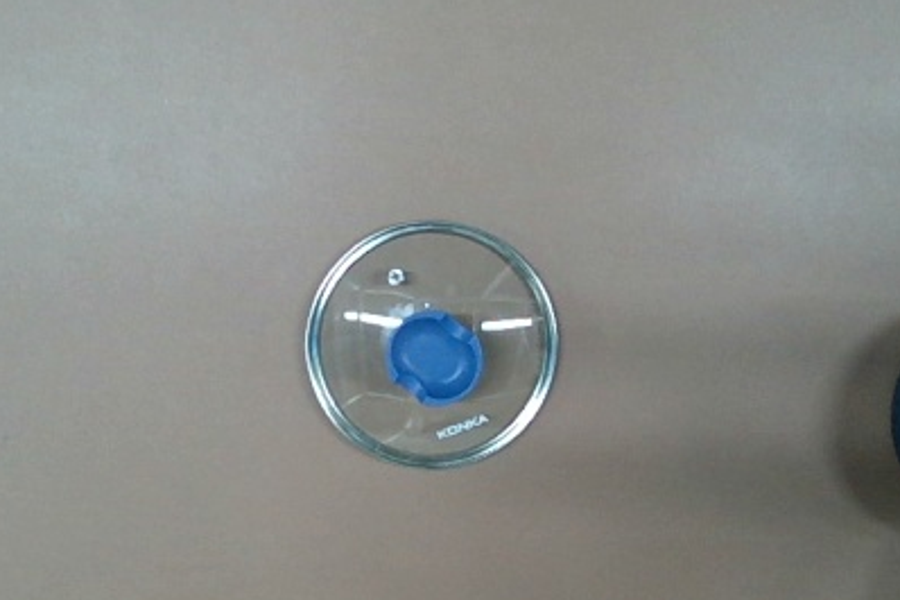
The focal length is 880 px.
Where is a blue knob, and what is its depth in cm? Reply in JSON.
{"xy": [433, 358], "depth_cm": 55.9}
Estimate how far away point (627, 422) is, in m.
0.624
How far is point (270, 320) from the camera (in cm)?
60.6
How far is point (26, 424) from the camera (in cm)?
61.1
